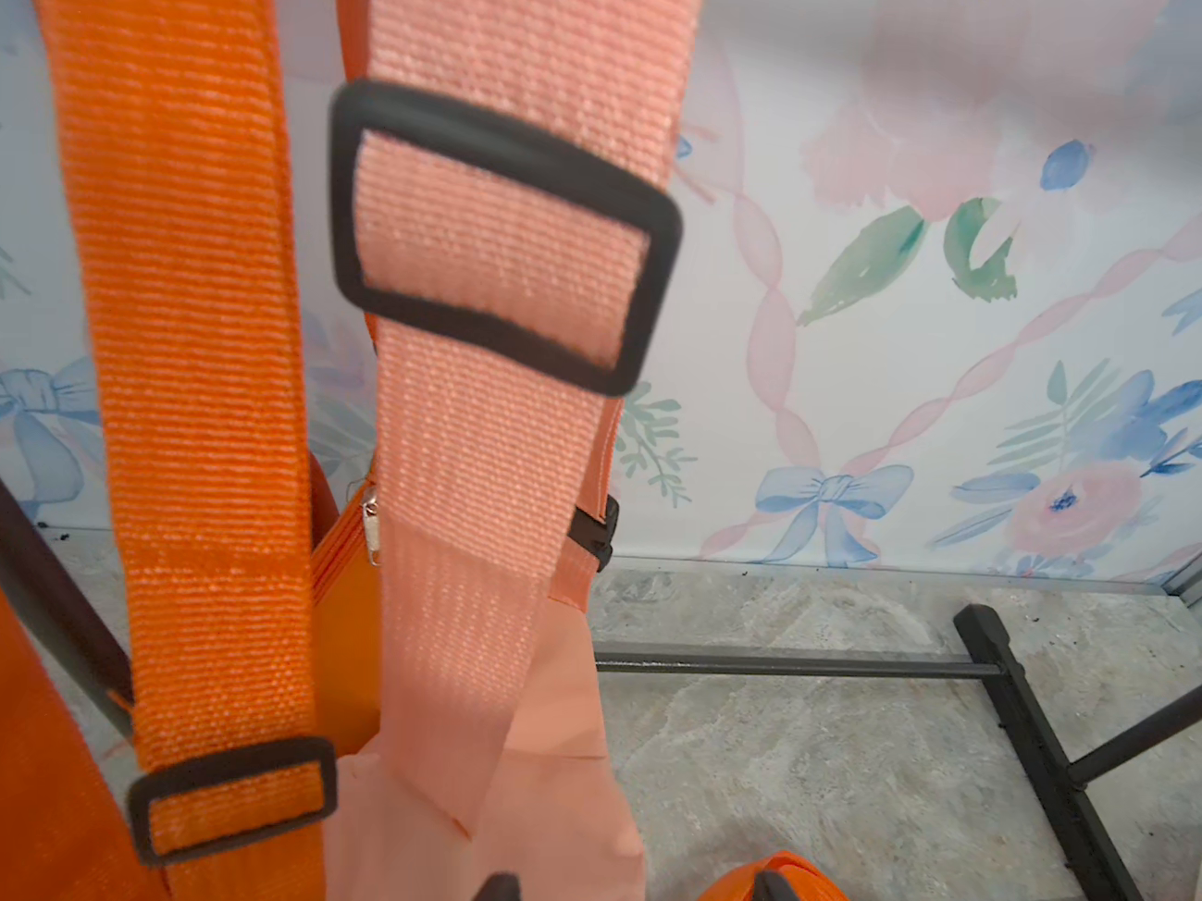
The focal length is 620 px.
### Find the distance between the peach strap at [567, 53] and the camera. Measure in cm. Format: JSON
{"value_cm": 6.8}

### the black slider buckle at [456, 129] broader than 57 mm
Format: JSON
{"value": false}

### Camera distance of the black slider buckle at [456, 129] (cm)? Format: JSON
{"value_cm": 7.0}

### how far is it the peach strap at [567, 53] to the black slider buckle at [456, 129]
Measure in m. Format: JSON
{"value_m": 0.015}

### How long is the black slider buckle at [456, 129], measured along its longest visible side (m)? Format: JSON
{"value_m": 0.043}

